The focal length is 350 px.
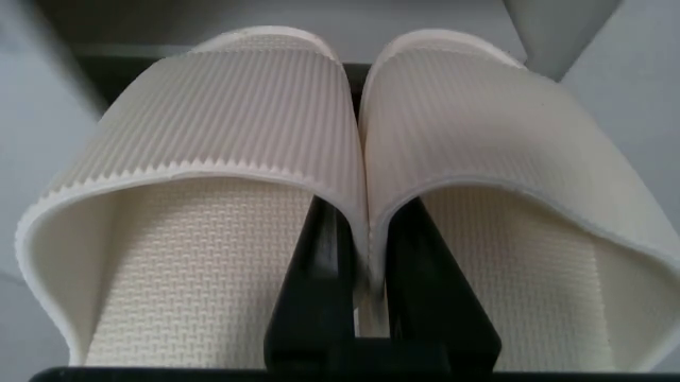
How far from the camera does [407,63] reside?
0.632ft

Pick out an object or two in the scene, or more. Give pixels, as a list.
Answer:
- cream slippers (213,138)
